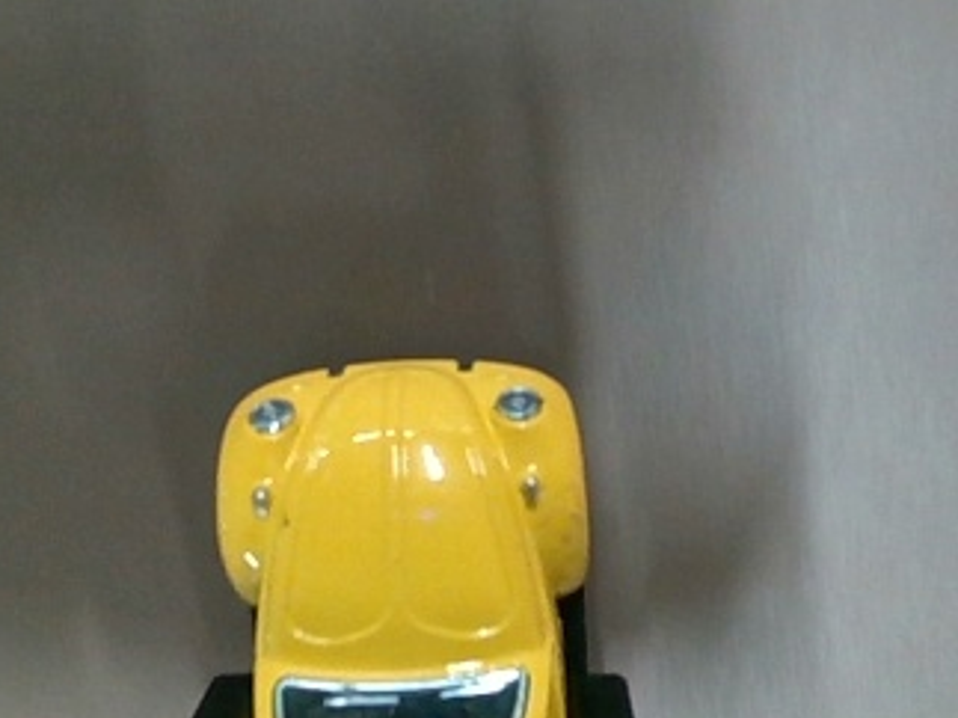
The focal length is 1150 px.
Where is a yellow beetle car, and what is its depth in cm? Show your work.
Location: (401, 496)
Edges: (256, 689), (565, 689)
Apparent size = 565 - 256 = 309 px
True size ≈ 3.4 cm
Depth = focal length × true size / apparent size = 1150 × 3.4 / 309 = 12.7 cm
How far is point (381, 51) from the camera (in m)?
0.150
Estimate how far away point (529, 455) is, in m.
0.137
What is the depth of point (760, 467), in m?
0.155
